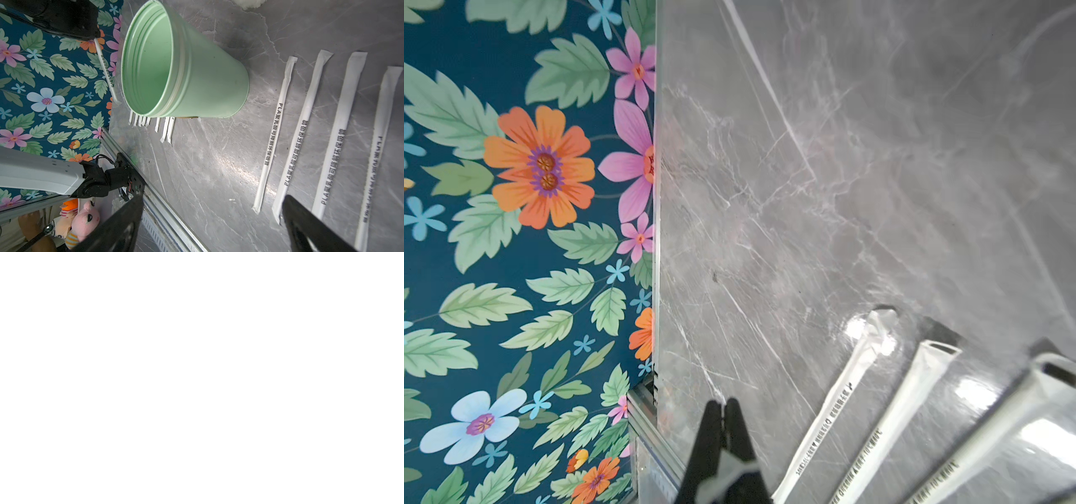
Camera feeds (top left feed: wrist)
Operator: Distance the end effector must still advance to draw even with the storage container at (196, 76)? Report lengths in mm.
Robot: 82 mm more.
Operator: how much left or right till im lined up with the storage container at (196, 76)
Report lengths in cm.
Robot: Something like 1.3 cm to the left.
